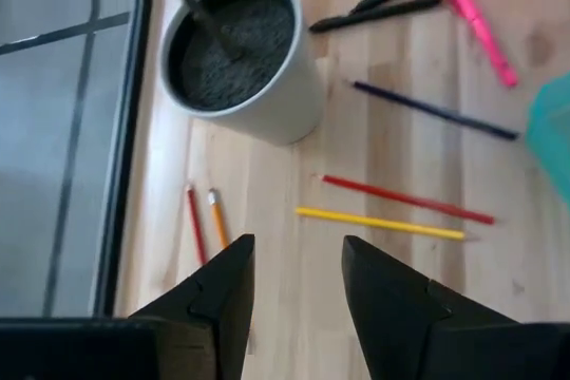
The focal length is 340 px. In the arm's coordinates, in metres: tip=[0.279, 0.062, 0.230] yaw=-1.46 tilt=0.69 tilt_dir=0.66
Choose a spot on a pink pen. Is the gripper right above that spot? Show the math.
Pink pen: at (501, 69)
Where the gripper would land: (387, 264)
Error right in the image ≈ 0.117 m
Error up in the image ≈ 0.175 m
Image right, in the arm's axes = (cos(yaw), sin(yaw)) = (cos(-1.46), sin(-1.46)) = (0.111, -0.994)
Image up, in the arm's axes = (-sin(yaw), cos(yaw)) = (0.994, 0.111)
Move = error right × image right + error up × image up = 0.117 × (0.111, -0.994) + 0.175 × (0.994, 0.111) = (0.187, -0.097) m
Goal = tip + move = (0.279, 0.062) + (0.187, -0.097) = (0.466, -0.035) m
Length of the move = √(0.187² + (-0.097)²) = 0.211 m
Lined up (within 0.02 m)? 0.211 ≥ 0.02, so no
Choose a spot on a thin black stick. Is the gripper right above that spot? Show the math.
Thin black stick: at (445, 114)
Where the gripper would land: (387, 264)
Error right in the image ≈ 0.066 m
Error up in the image ≈ 0.141 m
Image right, in the arm's axes = (cos(yaw), sin(yaw)) = (cos(-1.46), sin(-1.46)) = (0.111, -0.994)
Image up, in the arm's axes = (-sin(yaw), cos(yaw)) = (0.994, 0.111)
Move = error right × image right + error up × image up = 0.066 × (0.111, -0.994) + 0.141 × (0.994, 0.111) = (0.147, -0.050) m
Goal = tip + move = (0.279, 0.062) + (0.147, -0.050) = (0.426, 0.012) m
Length of the move = √(0.147² + (-0.050)²) = 0.155 m
Lined up (within 0.02 m)? 0.155 ≥ 0.02, so no
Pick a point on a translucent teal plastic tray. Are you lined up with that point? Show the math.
Translucent teal plastic tray: at (568, 133)
Where the gripper would land: (387, 264)
Error right in the image ≈ 0.157 m
Error up in the image ≈ 0.107 m
Image right, in the arm's axes = (cos(yaw), sin(yaw)) = (cos(-1.46), sin(-1.46)) = (0.111, -0.994)
Image up, in the arm's axes = (-sin(yaw), cos(yaw)) = (0.994, 0.111)
Move = error right × image right + error up × image up = 0.157 × (0.111, -0.994) + 0.107 × (0.994, 0.111) = (0.124, -0.144) m
Goal = tip + move = (0.279, 0.062) + (0.124, -0.144) = (0.403, -0.082) m
Length of the move = √(0.124² + (-0.144)²) = 0.190 m
Lined up (within 0.02 m)? 0.190 ≥ 0.02, so no
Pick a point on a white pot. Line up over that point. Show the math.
White pot: at (277, 116)
Where the gripper would land: (387, 264)
Error right in the image ≈ -0.072 m
Error up in the image ≈ 0.126 m
Image right, in the arm's axes = (cos(yaw), sin(yaw)) = (cos(-1.46), sin(-1.46)) = (0.111, -0.994)
Image up, in the arm's axes = (-sin(yaw), cos(yaw)) = (0.994, 0.111)
Move = error right × image right + error up × image up = -0.072 × (0.111, -0.994) + 0.126 × (0.994, 0.111) = (0.117, 0.086) m
Goal = tip + move = (0.279, 0.062) + (0.117, 0.086) = (0.396, 0.148) m
Length of the move = √(0.117² + 0.086²) = 0.145 m
Lined up to begin with (within 0.02 m)? 0.145 ≥ 0.02, so no
